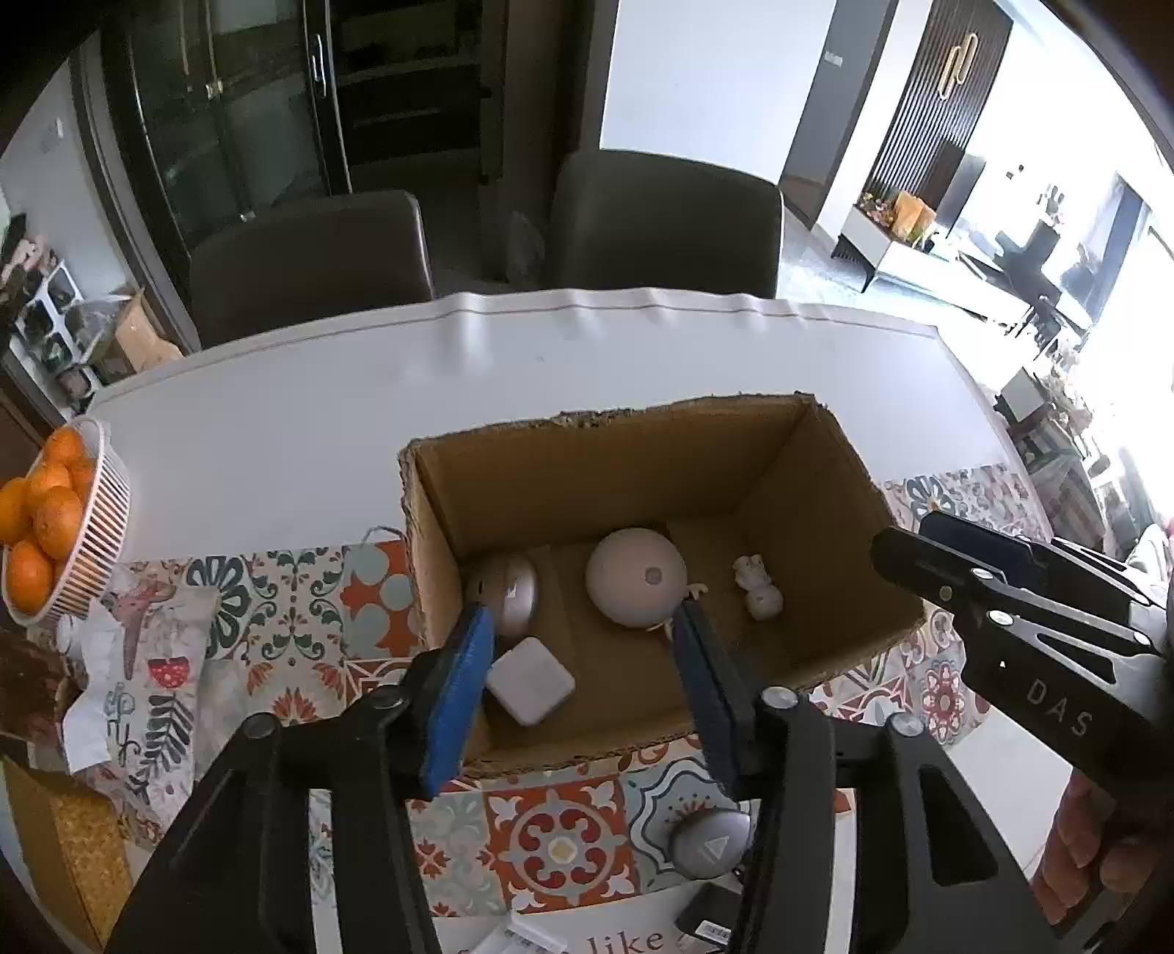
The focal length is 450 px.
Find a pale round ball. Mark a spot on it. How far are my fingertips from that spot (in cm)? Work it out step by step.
Where the fingertips would meet: at (581, 616), depth ≈ 13.1 cm
Pale round ball: at (636, 578), depth ≈ 29.9 cm
Forward = object depth − fingertip depth = 29.9 − 13.1 = 16.8 cm
Right of the fingertips ≈ 3.7 cm
Down from the fingertips ≈ 1.9 cm
Straight-line distance = √(forward² + right² + down²) = √(16.8² + 3.7² + 1.9²) = 17.3 cm
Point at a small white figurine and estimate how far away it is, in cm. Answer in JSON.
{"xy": [757, 585], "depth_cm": 31.6}
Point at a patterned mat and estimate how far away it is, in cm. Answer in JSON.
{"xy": [279, 624], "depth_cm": 29.1}
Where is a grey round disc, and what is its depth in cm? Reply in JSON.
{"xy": [709, 845], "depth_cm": 22.3}
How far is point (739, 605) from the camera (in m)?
0.324
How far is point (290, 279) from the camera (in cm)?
44.3
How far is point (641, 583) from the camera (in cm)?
29.8
